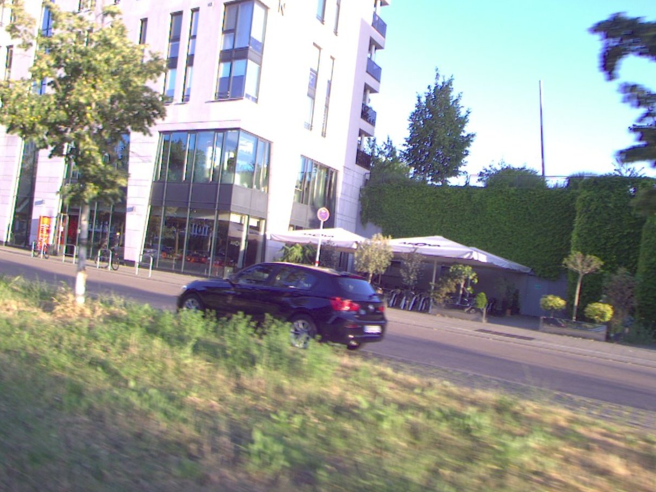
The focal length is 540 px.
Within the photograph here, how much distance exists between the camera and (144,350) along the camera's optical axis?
6.58m

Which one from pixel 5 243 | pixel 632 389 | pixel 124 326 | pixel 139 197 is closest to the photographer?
pixel 124 326

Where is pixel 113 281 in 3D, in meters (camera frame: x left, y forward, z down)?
(7.88, 19.70, 1.27)

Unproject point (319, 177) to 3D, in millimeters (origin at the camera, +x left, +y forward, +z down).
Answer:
(571, 37197, -4464)

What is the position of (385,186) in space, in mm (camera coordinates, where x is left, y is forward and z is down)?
(-3631, 34242, -3610)

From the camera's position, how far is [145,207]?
28266 millimetres

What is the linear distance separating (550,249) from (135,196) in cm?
2224

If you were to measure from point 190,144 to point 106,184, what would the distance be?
63.1 ft

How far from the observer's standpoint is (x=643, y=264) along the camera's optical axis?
21556 millimetres

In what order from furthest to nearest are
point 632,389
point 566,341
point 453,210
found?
1. point 453,210
2. point 566,341
3. point 632,389

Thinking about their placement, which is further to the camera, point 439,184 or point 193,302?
point 439,184

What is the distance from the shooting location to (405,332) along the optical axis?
545 inches

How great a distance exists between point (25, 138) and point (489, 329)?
13.5 meters

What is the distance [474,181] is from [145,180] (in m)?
18.4

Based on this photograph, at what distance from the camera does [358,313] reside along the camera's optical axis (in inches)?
339

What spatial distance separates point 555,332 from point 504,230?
13.0 meters

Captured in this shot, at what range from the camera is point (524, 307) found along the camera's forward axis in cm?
2925

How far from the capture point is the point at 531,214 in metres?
29.2

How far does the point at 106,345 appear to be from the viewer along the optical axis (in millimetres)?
6973

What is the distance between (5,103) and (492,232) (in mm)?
25982

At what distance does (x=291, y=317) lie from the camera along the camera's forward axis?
8975mm

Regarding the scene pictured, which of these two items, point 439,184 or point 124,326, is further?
point 439,184

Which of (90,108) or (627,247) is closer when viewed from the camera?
(90,108)
